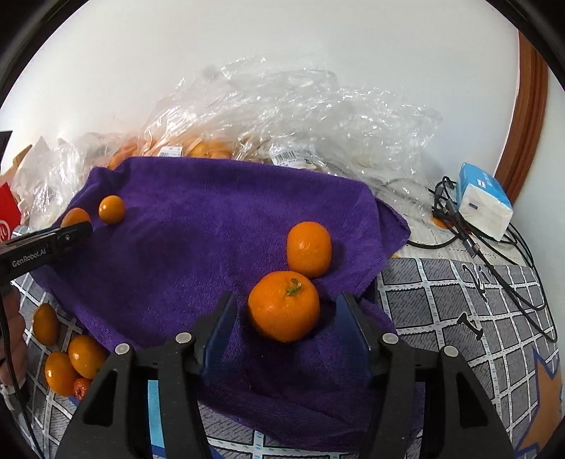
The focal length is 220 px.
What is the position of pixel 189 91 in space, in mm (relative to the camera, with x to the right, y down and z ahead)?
(-146, -223, 247)

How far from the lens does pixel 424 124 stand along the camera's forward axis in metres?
0.223

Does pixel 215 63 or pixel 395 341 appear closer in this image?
pixel 395 341

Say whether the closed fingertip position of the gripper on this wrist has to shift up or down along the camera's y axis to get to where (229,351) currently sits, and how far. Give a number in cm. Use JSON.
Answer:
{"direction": "down", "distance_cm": 3.1}

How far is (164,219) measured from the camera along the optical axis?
7.86 inches

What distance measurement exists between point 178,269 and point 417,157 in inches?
12.78

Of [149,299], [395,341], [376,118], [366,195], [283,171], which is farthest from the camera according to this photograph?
[376,118]

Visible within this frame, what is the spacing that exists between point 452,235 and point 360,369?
0.237 m

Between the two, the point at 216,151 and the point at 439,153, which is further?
the point at 439,153

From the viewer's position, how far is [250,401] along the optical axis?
0.074 meters

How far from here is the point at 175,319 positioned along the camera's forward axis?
128 mm

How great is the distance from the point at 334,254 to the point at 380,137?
0.639ft

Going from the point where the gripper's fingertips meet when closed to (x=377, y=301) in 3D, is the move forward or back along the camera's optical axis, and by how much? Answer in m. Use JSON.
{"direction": "forward", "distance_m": 0.022}

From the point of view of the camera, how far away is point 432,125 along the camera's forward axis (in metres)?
0.223

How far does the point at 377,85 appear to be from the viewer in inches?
10.28

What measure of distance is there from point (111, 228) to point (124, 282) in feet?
0.290

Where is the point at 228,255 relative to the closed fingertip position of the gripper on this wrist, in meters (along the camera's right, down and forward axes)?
(-0.049, -0.025, 0.044)

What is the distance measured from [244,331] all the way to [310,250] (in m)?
0.067

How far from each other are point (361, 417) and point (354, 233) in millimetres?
136

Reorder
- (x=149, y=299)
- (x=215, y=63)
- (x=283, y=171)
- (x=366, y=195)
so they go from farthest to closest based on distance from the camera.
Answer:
(x=215, y=63), (x=283, y=171), (x=366, y=195), (x=149, y=299)

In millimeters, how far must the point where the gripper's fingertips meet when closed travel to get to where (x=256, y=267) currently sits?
47

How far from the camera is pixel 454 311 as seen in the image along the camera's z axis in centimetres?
13.3

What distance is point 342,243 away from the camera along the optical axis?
0.178 m

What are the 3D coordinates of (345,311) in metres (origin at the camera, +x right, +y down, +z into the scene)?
(0.027, 0.033, 0.096)

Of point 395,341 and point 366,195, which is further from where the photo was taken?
point 366,195

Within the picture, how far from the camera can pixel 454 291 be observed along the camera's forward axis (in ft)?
0.480

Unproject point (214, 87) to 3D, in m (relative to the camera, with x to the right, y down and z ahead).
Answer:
(-0.108, -0.228, 0.252)
